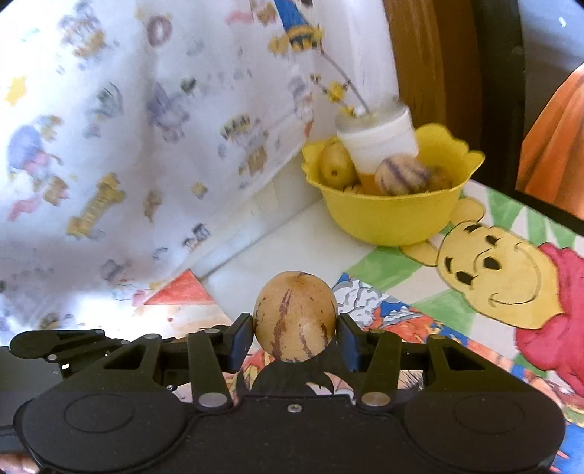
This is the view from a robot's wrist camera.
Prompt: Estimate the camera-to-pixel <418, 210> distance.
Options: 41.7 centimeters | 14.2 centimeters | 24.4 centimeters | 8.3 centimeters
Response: 24.4 centimeters

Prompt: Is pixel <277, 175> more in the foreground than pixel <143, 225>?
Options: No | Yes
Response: No

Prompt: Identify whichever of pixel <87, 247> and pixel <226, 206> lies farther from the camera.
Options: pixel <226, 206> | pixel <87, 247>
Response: pixel <226, 206>

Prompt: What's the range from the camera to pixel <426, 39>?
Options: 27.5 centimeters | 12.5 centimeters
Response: 27.5 centimeters

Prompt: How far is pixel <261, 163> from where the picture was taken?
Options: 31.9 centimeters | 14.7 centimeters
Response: 31.9 centimeters

